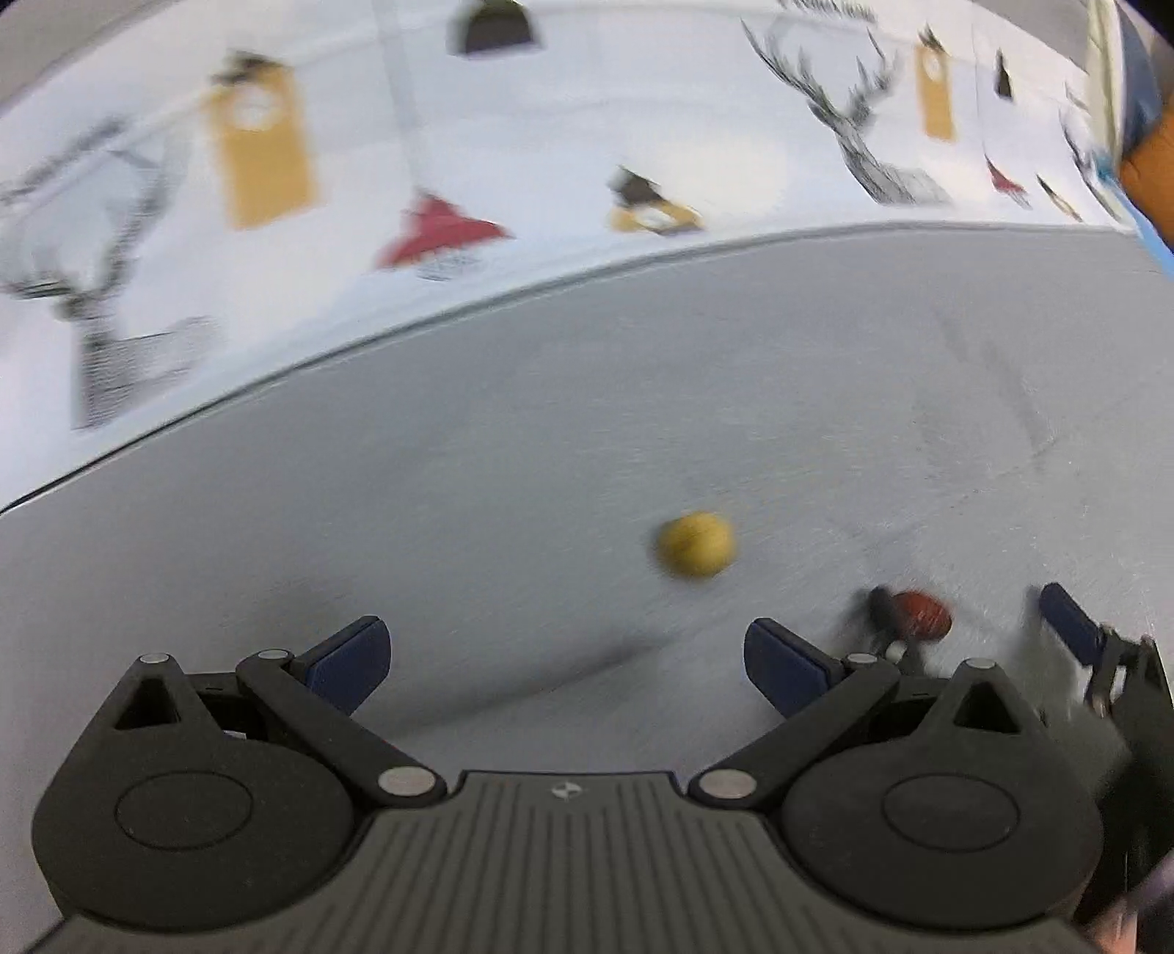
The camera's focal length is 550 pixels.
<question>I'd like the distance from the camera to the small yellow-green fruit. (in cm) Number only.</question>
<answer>20.6</answer>
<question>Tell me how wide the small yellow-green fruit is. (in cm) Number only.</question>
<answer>3.3</answer>
